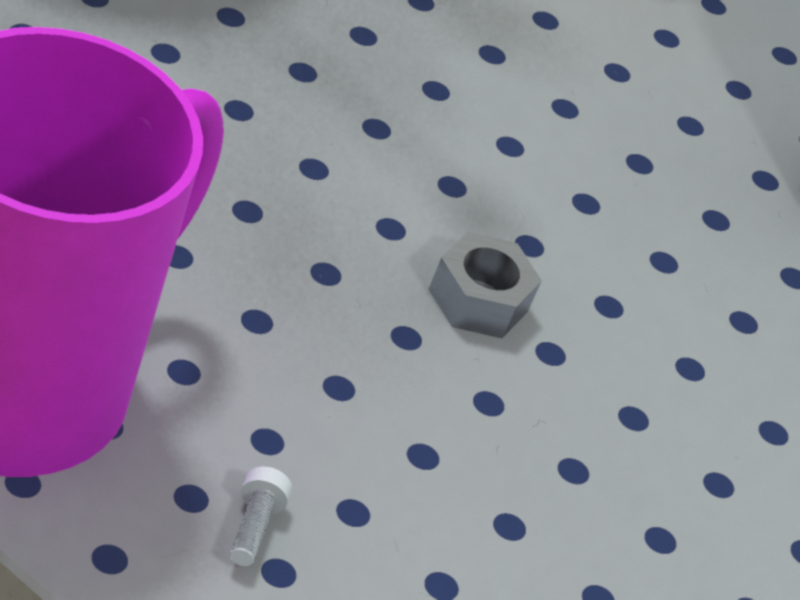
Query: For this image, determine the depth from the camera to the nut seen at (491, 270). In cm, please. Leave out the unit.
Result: 86.5
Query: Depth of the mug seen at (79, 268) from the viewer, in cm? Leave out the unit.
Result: 68.8
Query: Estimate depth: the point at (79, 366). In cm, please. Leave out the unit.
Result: 72.1
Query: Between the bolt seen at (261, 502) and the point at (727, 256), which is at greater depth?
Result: point at (727, 256)
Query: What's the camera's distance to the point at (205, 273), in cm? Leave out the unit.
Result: 83.5
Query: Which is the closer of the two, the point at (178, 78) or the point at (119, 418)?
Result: point at (119, 418)
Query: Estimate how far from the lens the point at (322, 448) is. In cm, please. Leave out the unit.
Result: 79.5
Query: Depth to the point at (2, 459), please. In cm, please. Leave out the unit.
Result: 74.5
